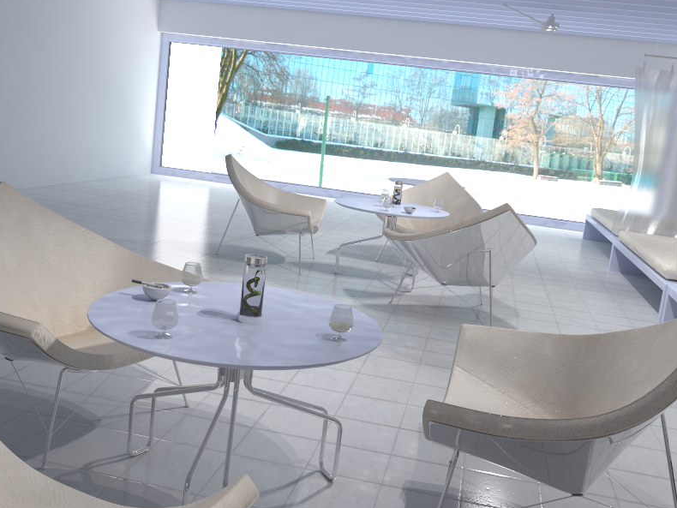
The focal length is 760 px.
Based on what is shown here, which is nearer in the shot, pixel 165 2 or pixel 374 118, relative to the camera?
pixel 165 2

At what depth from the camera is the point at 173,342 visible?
187cm

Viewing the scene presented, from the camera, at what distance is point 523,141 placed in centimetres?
1149

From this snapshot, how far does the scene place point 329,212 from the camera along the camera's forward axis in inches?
353

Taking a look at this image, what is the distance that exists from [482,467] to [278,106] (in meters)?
10.1

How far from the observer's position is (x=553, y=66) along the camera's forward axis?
956cm

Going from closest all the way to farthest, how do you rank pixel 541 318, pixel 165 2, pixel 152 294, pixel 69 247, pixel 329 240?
pixel 152 294, pixel 69 247, pixel 541 318, pixel 329 240, pixel 165 2

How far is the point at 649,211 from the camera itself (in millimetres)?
6973

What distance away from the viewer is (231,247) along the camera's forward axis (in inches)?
239

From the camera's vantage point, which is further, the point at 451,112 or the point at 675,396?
the point at 451,112

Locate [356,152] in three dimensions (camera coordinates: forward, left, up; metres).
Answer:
(12.01, -0.28, 1.62)

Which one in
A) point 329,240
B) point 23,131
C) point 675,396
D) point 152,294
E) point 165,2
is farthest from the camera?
point 165,2

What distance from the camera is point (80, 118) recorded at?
889 centimetres

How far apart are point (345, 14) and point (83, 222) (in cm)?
509

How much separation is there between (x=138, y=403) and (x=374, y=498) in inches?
39.3

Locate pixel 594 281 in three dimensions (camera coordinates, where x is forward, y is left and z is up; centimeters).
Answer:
(643, -216, -23)

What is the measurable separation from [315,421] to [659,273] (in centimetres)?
342

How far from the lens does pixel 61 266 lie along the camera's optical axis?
110 inches

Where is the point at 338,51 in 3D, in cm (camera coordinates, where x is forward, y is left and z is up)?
(1020, -1, 273)

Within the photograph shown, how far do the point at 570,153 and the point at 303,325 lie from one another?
1005 cm

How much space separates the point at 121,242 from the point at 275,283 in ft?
4.77

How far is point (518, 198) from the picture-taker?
11.6 m
